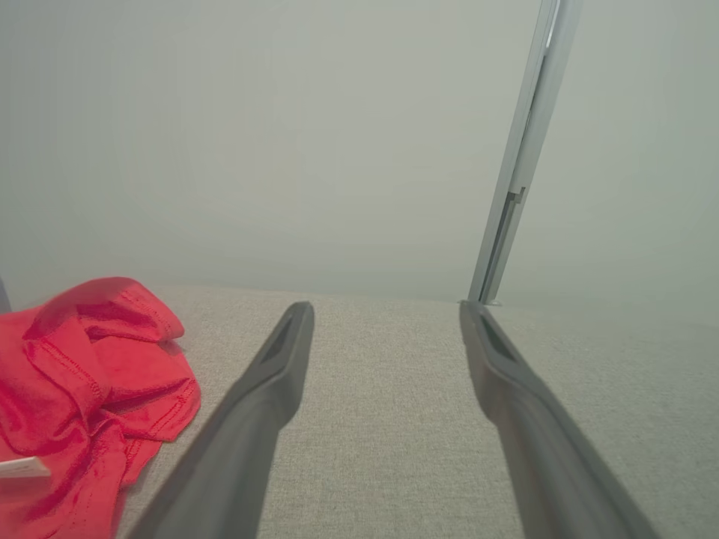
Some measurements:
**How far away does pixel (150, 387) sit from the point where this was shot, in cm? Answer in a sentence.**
From the viewpoint of this photo, pixel (150, 387) is 26.4 centimeters away.

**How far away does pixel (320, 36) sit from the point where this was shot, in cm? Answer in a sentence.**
From the viewpoint of this photo, pixel (320, 36) is 60.8 centimeters away.

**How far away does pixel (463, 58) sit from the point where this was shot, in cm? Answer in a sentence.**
From the viewpoint of this photo, pixel (463, 58) is 63.3 centimeters away.

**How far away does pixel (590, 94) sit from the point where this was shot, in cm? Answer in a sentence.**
From the viewpoint of this photo, pixel (590, 94) is 66.6 centimeters away.

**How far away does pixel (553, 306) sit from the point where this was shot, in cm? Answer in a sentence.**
From the viewpoint of this photo, pixel (553, 306) is 83.8 centimeters away.

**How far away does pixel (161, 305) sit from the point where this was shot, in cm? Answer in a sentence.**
From the viewpoint of this photo, pixel (161, 305) is 32.0 centimeters away.

